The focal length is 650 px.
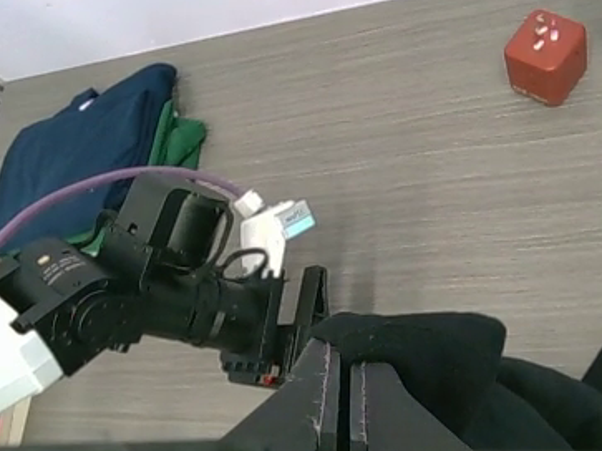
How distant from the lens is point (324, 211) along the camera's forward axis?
2.235 ft

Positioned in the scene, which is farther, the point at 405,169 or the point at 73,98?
the point at 73,98

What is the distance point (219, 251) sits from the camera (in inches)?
19.82

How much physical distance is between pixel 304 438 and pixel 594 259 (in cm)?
52.2

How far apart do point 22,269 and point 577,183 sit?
456 millimetres

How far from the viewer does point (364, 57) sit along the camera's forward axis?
73.5cm

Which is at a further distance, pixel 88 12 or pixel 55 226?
pixel 88 12

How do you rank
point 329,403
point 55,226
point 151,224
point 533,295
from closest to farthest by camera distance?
point 329,403 → point 151,224 → point 533,295 → point 55,226

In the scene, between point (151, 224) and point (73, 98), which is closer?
point (151, 224)

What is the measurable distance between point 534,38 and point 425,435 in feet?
1.86

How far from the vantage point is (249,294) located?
52.4 cm

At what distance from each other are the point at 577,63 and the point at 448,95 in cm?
13.2

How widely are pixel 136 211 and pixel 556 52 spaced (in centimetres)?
38.0

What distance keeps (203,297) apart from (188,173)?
97mm

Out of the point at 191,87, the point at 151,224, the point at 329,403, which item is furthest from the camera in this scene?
the point at 191,87

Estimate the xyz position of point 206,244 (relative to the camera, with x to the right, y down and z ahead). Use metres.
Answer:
(-0.069, 0.015, 0.486)

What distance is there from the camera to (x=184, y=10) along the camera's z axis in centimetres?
81.2

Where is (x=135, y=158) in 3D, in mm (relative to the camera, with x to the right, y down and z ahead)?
(-181, -73, 741)

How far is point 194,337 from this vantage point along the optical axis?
19.73 inches

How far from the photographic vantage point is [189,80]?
2.763 feet

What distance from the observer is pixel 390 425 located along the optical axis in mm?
88

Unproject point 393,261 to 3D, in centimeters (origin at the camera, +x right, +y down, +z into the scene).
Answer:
(9.0, 3.5, 62.5)

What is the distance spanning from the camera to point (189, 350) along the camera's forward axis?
691 millimetres
